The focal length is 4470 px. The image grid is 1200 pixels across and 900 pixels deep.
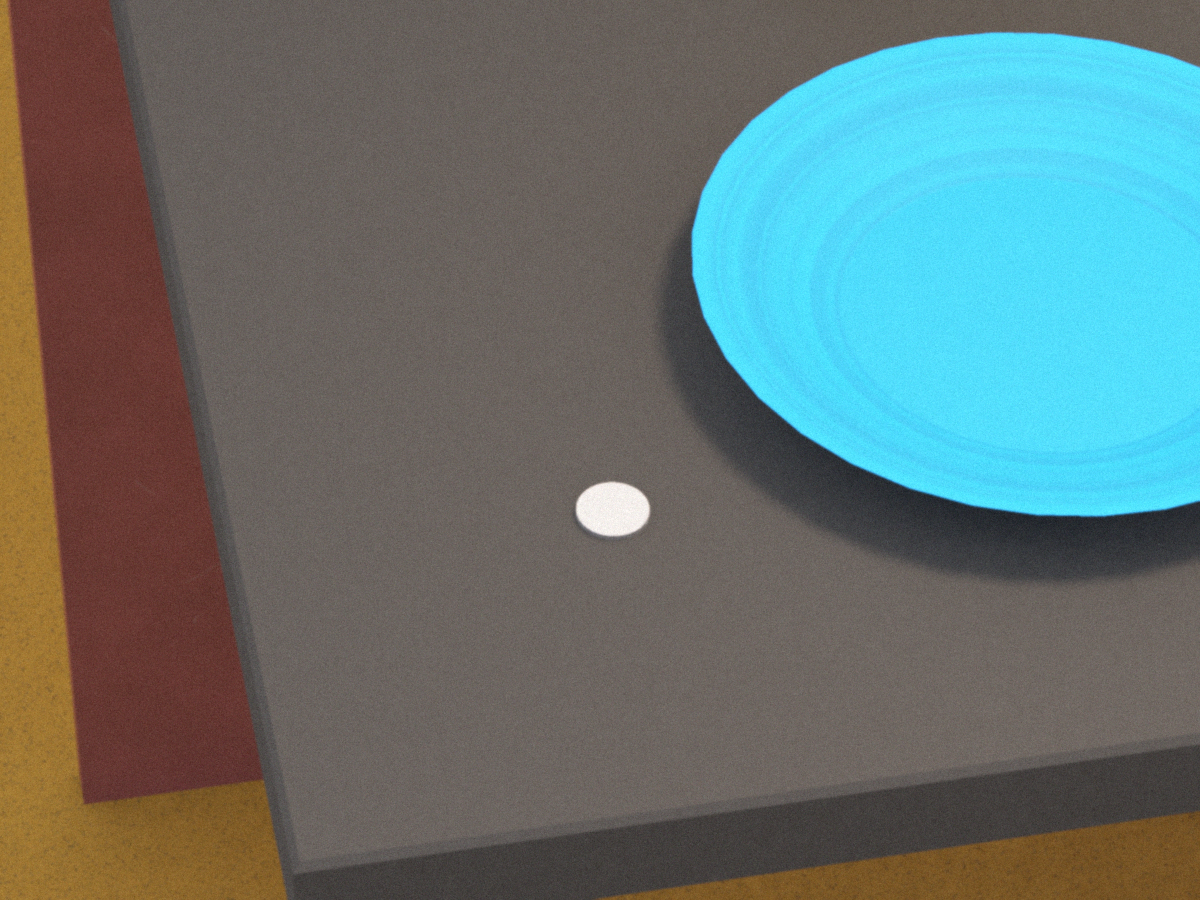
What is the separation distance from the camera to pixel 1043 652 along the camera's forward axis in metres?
1.111

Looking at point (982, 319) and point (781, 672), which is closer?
point (781, 672)

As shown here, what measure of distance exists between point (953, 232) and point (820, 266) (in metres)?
0.041

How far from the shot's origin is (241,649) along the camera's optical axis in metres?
1.131

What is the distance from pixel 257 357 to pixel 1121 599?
0.237m

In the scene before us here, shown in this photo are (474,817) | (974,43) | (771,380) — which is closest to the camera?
(474,817)

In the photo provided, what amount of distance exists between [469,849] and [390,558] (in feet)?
0.313

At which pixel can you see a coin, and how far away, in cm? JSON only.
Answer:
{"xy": [612, 511], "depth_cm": 114.0}

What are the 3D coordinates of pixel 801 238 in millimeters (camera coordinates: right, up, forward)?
(54, 57, 1202)

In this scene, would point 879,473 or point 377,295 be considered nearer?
point 879,473

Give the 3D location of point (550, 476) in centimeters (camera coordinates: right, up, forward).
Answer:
(-1.3, -0.7, 115.1)

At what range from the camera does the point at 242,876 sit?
6.961 feet

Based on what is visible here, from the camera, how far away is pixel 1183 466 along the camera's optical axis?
1139mm

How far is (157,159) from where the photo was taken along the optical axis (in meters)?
1.234

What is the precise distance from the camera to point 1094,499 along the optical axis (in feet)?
3.681

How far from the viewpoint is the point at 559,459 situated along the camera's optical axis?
45.48 inches

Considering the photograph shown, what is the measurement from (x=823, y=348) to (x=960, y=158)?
0.087 metres

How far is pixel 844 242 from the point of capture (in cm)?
120.8
